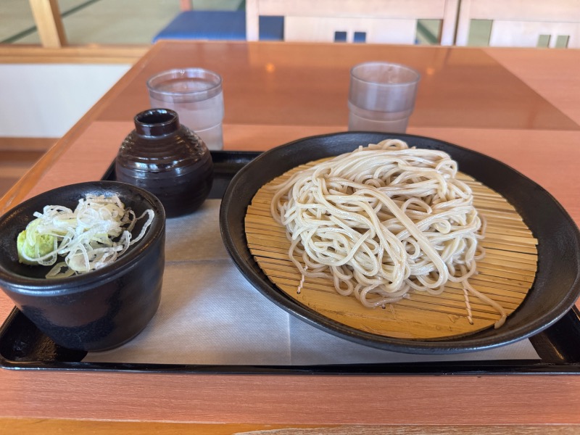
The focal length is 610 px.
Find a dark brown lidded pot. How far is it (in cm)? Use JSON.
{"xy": [166, 161], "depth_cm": 47.7}
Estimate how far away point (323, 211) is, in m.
0.47
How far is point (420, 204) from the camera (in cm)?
47.6
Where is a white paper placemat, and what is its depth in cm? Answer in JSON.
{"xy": [243, 315], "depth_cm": 41.6}
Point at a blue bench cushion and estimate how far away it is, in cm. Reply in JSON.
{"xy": [220, 26], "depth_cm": 121.1}
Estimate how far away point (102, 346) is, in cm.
38.4
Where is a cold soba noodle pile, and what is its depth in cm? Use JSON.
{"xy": [384, 224], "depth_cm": 45.5}
